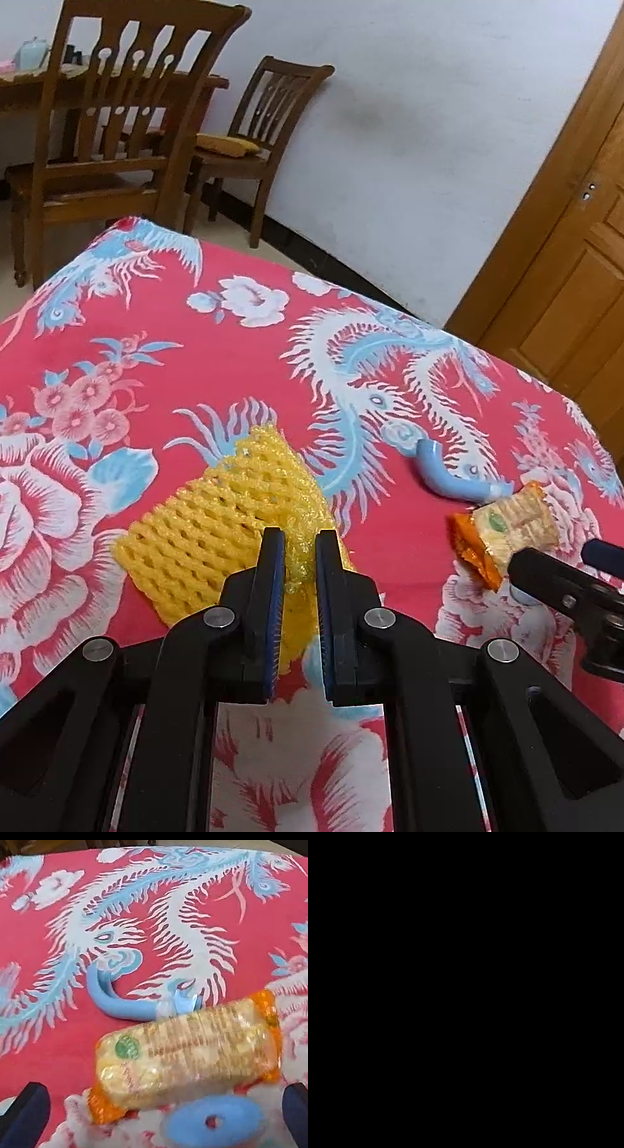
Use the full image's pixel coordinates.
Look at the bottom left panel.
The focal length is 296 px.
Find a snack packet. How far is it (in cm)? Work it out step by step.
Pixel: (188, 1052)
Edges: (94, 1079), (281, 1032)
Size in pixels = √((281 − 94)² + (1079 − 1032)²) = 193 px
Actual size ≈ 9.9 cm
Depth = focal length × actual size ÷ size in pixels = 296 × 9.9 ÷ 193 = 15.2 cm
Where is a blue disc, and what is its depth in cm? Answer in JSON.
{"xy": [215, 1124], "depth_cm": 13.7}
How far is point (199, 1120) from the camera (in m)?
0.136
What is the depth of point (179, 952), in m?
0.207
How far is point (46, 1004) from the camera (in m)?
0.198
